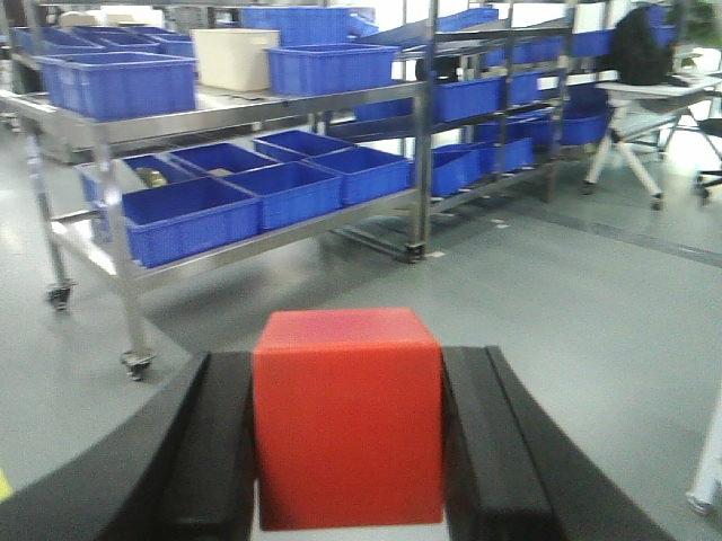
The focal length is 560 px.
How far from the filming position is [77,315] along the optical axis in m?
2.26

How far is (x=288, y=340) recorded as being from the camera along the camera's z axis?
9.5 cm

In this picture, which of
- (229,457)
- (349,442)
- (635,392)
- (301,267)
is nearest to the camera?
(229,457)

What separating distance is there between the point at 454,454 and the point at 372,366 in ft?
0.06

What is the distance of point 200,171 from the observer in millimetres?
2292

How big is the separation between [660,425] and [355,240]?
1729mm

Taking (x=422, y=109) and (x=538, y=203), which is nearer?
(x=422, y=109)

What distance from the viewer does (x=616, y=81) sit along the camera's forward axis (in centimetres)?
351.8

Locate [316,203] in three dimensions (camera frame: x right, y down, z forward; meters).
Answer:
(-0.122, -0.173, 2.223)

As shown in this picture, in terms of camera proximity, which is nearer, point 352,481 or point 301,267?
point 352,481

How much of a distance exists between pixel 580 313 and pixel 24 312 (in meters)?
2.27

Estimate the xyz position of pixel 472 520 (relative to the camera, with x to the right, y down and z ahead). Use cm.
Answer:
(1.6, 3.6, 7.4)

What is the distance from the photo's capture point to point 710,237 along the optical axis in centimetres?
304.5

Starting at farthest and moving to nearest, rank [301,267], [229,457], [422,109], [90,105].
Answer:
[301,267], [422,109], [90,105], [229,457]

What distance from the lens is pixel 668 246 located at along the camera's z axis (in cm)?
292.4

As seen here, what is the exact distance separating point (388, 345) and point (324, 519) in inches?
1.38

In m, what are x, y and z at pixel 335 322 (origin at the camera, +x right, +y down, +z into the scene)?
(-0.002, 0.014, 0.104)

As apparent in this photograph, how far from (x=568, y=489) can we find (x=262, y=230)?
203.2cm

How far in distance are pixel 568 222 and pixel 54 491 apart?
11.420 feet

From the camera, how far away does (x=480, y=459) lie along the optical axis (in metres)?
0.08

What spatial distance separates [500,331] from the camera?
2.15 m

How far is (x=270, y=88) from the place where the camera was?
232.7 centimetres

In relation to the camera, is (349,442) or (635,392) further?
(635,392)
